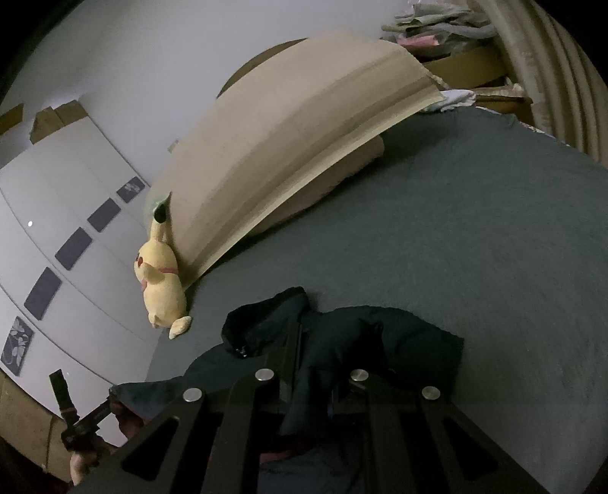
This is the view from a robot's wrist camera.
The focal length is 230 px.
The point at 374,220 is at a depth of 40.0 centimetres.
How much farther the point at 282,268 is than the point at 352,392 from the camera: 40.0 centimetres.
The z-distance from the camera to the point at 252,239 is 68.5 centimetres.
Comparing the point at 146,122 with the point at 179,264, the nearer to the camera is the point at 179,264.
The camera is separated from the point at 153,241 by 62.8 centimetres.
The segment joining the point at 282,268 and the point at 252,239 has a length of 24.9 centimetres.
